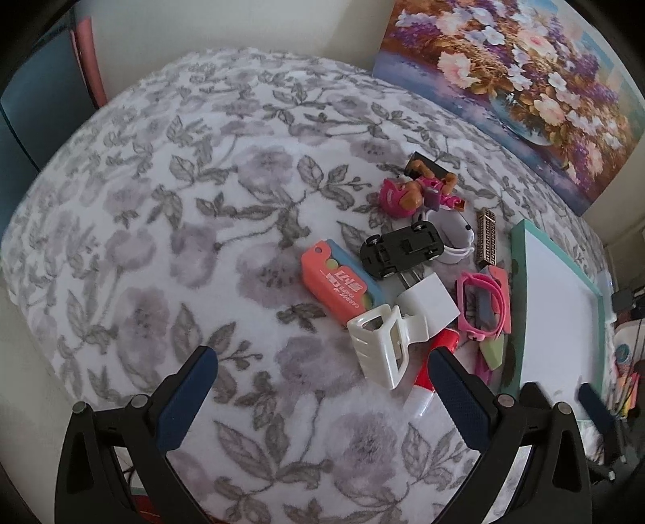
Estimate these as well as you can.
Q: How far do you reckon the bed at 161,209 is from pixel 284,409?
A: About 21.6 cm.
Q: how much further is pixel 510,149 than the bed at 161,209 from the cam
A: About 14.3 cm.
Q: Is pixel 257,86 more remote from the camera than pixel 368,298? Write 1 for yes and 0 for no.
A: 1
